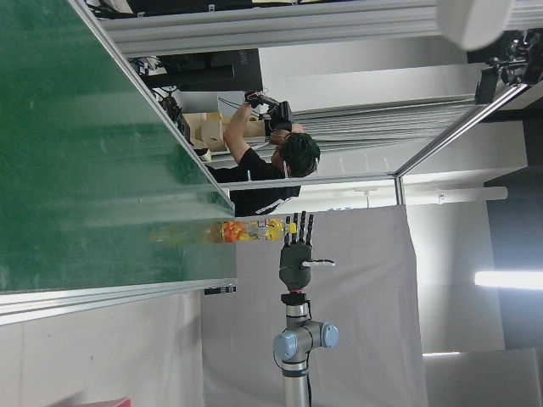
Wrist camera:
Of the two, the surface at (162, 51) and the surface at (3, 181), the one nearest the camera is the surface at (3, 181).
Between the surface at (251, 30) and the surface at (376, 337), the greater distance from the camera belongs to the surface at (376, 337).
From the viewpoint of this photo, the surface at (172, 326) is 1.261 meters away.
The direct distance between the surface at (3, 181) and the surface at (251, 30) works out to 0.464 meters.
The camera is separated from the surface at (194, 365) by 1.526 meters.
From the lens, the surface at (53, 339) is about 0.630 meters away.
